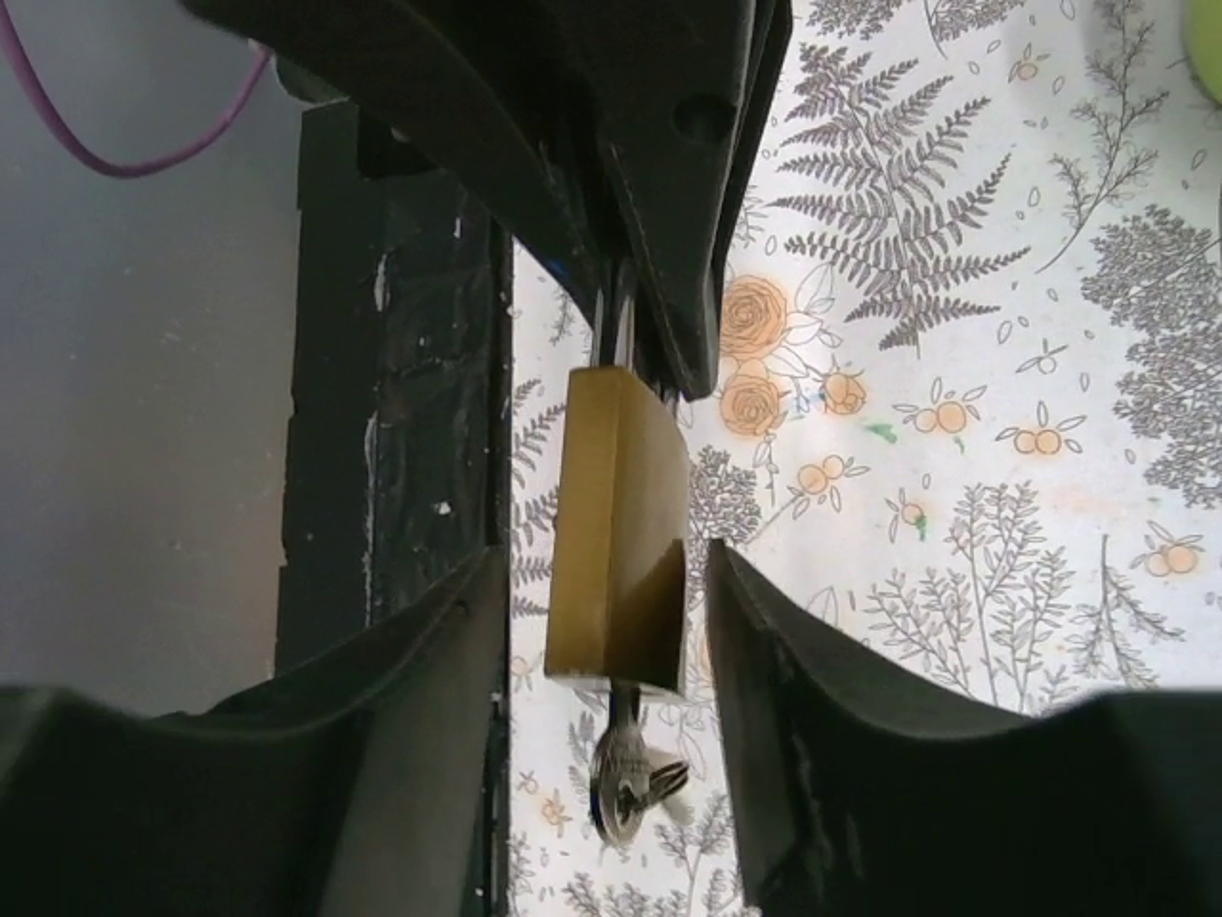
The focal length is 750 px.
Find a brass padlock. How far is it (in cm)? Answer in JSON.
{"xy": [617, 616], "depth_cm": 10.0}
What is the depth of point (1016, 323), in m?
0.304
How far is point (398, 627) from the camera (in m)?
0.101
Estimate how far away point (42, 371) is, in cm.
47.5
